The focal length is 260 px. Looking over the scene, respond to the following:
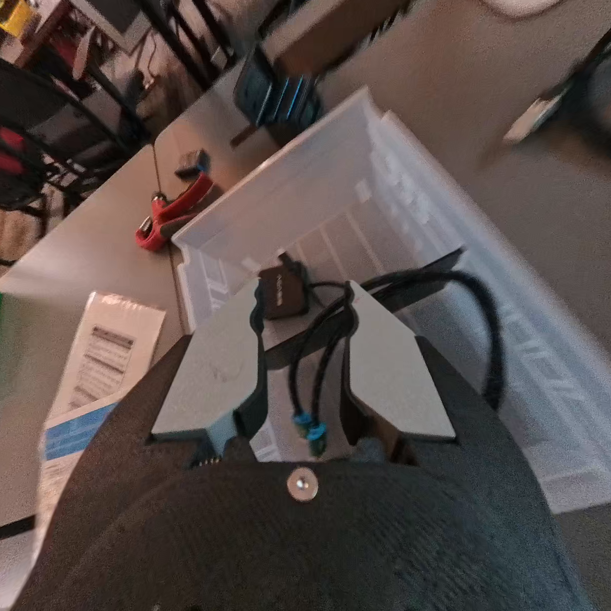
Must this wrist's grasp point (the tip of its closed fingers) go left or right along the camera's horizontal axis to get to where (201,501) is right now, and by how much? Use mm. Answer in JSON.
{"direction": "left", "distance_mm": 19}

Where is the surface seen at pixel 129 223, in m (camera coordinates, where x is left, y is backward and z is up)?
(0.330, -0.481, 0.154)

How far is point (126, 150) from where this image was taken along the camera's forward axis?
50.51 inches

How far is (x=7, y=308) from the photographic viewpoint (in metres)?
0.626

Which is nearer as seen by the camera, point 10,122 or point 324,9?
point 324,9

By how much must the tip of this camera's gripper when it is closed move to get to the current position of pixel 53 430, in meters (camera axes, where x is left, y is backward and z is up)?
(0.426, -0.281, -0.227)

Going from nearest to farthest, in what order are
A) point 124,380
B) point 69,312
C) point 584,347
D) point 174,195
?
1. point 584,347
2. point 124,380
3. point 174,195
4. point 69,312

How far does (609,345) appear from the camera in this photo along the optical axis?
18.2 cm

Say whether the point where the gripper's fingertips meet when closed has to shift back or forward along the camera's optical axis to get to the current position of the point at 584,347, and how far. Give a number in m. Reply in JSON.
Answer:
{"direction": "back", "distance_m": 0.037}

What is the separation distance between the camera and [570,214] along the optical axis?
20.9 cm

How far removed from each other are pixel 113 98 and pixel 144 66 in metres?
1.928

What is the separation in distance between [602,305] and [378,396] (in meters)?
0.232

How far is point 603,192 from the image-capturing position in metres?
0.203

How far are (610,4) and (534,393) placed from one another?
359 millimetres

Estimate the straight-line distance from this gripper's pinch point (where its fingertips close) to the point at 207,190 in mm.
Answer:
333

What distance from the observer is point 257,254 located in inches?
12.19

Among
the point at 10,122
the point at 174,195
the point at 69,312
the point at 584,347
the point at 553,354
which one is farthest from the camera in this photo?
the point at 10,122

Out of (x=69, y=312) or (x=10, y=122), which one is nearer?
(x=69, y=312)

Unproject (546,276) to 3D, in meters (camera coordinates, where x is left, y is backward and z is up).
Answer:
(-0.194, -0.206, 0.023)

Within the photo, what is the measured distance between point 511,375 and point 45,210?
366.6cm

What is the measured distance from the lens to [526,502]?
51 millimetres

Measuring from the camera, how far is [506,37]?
265 millimetres

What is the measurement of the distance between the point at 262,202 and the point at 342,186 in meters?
0.084

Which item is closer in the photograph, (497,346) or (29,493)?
(497,346)

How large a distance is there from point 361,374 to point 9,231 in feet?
14.588

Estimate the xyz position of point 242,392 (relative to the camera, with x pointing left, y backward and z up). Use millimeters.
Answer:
(18, -72, -24)

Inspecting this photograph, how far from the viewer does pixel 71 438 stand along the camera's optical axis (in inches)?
16.08
